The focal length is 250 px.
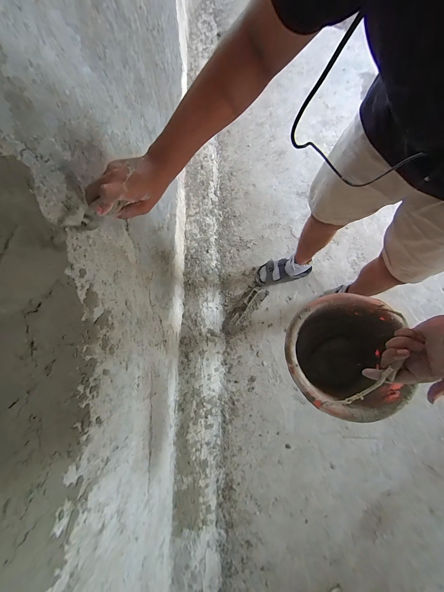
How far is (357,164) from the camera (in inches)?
22.79

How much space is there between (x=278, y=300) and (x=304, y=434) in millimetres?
599

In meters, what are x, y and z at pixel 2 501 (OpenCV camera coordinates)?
(-0.249, 0.233, 0.279)

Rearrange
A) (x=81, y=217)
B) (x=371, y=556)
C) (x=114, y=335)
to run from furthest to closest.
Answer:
(x=371, y=556) > (x=114, y=335) > (x=81, y=217)

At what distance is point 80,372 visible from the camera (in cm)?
42.9

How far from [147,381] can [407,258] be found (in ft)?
2.58

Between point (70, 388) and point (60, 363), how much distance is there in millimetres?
52

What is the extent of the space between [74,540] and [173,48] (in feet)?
5.70

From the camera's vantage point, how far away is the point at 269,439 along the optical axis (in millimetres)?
1063

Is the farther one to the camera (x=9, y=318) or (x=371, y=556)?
(x=371, y=556)

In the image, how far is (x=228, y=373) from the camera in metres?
1.15

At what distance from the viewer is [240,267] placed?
50.07 inches

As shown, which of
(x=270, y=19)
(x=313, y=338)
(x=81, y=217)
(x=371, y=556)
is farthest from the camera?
(x=371, y=556)

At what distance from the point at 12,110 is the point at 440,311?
1.51 m

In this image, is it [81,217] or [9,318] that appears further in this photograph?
[81,217]

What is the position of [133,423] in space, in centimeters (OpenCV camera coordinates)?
(-22.3, 32.2, 62.2)

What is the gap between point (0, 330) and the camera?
0.28 metres

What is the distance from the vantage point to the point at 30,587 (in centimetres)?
31.0

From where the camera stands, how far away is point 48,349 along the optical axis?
35.4 centimetres

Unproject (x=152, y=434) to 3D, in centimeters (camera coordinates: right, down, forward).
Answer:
(-21.2, 42.5, 75.3)

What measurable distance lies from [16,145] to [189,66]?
1635 mm

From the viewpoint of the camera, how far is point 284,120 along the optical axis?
1.40 meters

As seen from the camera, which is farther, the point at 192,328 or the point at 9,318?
the point at 192,328
